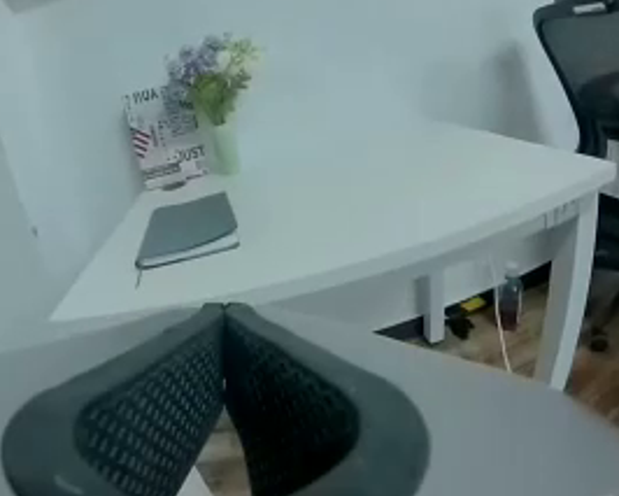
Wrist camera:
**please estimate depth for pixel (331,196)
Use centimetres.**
60.1

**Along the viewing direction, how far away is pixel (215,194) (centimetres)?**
68.2

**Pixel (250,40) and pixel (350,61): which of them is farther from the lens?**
pixel (350,61)

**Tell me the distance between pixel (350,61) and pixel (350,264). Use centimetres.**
66.4

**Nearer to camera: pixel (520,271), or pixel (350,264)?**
pixel (350,264)

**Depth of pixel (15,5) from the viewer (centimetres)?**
56.6

